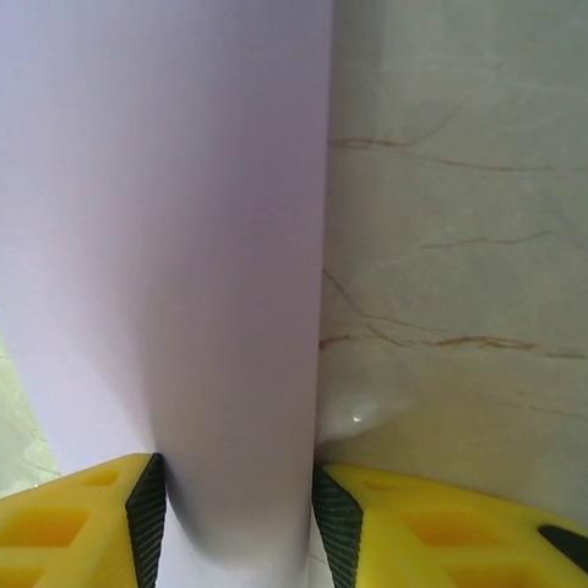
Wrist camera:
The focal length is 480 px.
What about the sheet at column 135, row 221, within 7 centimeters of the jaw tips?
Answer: yes
